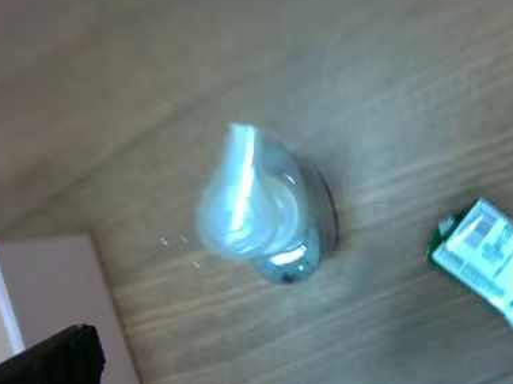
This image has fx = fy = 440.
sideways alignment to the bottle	0.6 inches left
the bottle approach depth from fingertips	3.9 inches
